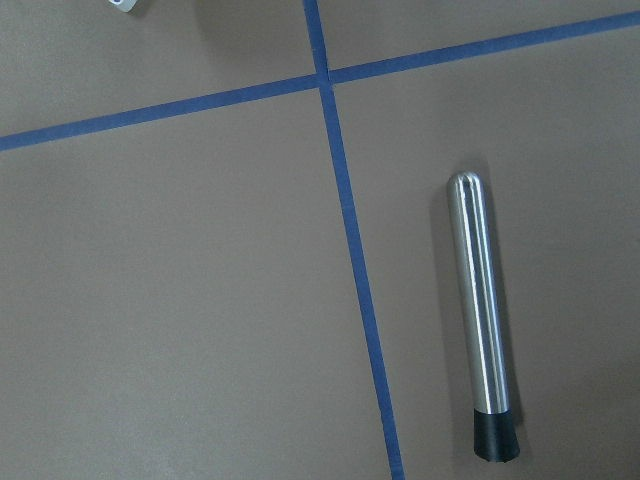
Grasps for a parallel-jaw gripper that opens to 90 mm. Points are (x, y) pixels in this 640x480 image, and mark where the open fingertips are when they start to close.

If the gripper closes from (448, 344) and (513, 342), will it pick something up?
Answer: Yes

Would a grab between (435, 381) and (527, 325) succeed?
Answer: Yes

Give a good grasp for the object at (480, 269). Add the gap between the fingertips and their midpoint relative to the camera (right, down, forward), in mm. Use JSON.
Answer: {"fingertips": [[445, 319], [508, 311]], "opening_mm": 47, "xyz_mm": [116, 54, 345]}

